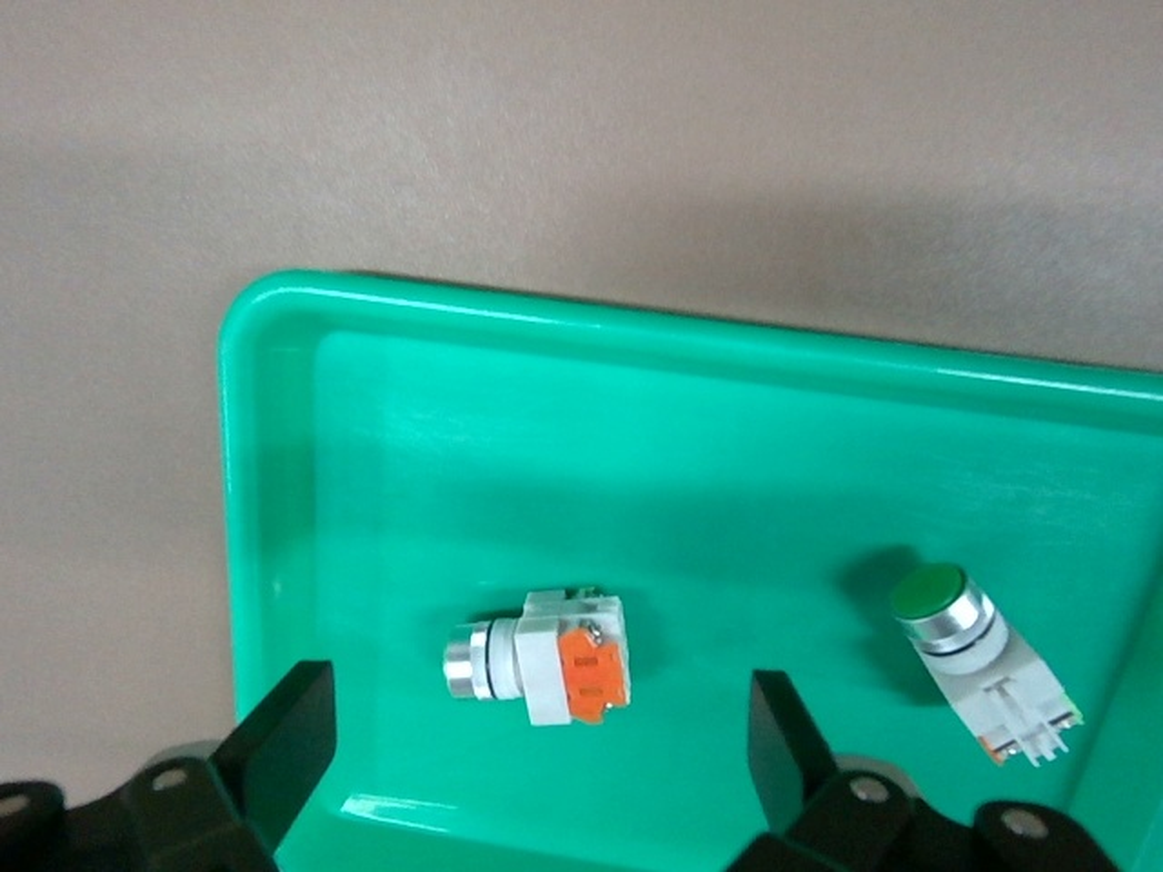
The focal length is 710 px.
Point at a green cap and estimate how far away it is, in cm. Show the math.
Position in the image: (931, 589)
Edge pixels: (892, 608), (964, 572)
Span in pixels = √((964 − 892)² + (608 − 572)²) = 80 px
Real span ≈ 2.4 cm
Depth = focal length × real span ÷ span in pixels = 710 × 2.4 ÷ 80 = 21.3 cm
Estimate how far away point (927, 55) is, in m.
0.196
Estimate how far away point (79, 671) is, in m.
0.287
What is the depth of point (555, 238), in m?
0.220
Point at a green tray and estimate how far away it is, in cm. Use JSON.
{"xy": [446, 453], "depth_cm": 24.4}
